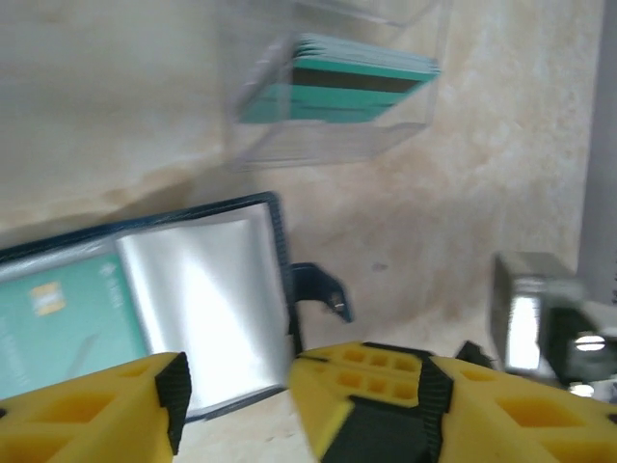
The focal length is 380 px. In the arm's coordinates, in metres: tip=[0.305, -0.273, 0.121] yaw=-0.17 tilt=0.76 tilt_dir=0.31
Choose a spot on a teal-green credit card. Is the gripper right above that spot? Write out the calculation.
Teal-green credit card: at (69, 325)
Going straight down, the gripper lands at: (172, 294)
Offset right in the picture ≈ -0.037 m
Offset up in the picture ≈ -0.006 m
Picture right, in the arm's axes = (cos(yaw), sin(yaw)) = (cos(-0.17), sin(-0.17)) = (0.986, -0.169)
Picture up, in the arm's axes = (-sin(yaw), cos(yaw)) = (0.169, 0.986)
Move = offset right * picture right + offset up * picture up = -0.037 * (0.986, -0.169) + (-0.006) * (0.169, 0.986) = (-0.037, 0.000) m
New position = tip + move = (0.305, -0.273) + (-0.037, 0.000) = (0.268, -0.273) m
Length of the move = sqrt((-0.037)^2 + 0.000^2) = 0.037 m
Lined up (within 0.02 m)? 0.037 >= 0.02, so no
